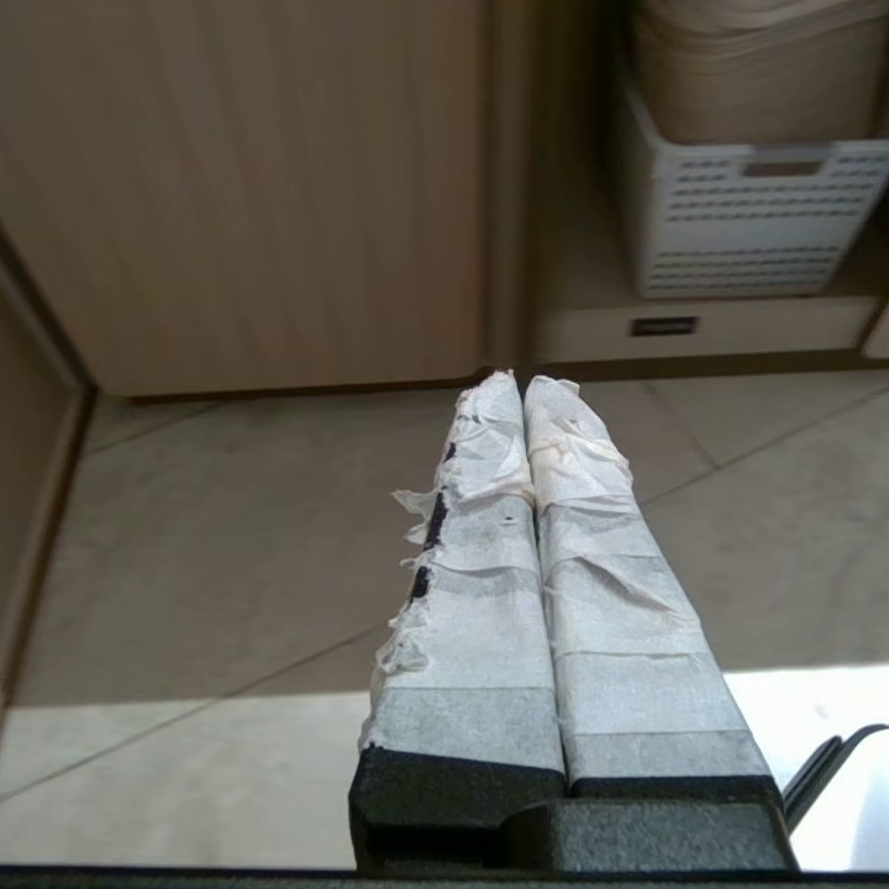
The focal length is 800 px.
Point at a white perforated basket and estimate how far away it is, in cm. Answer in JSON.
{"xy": [746, 214], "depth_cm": 81.4}
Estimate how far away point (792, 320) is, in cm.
87.2
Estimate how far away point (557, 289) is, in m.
0.918
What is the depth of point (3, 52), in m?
0.558
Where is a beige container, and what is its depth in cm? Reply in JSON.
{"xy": [763, 69], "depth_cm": 70.6}
